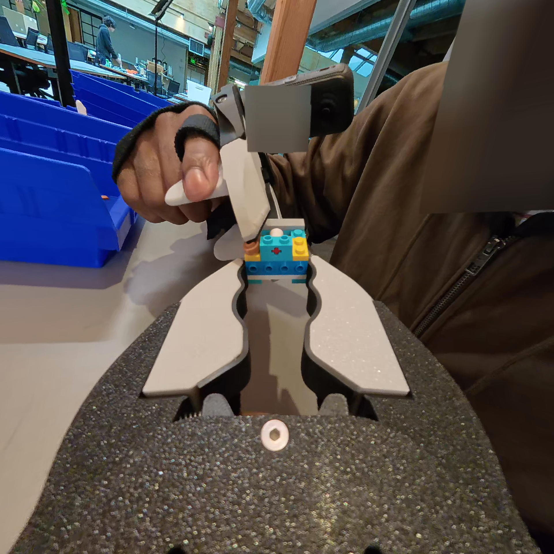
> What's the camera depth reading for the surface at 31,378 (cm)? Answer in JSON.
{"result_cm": 14.6}
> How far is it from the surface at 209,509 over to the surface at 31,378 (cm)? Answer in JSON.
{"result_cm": 17.9}
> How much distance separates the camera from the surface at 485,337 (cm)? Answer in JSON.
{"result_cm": 19.9}
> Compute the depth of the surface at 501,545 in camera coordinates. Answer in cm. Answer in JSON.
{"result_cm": 3.8}
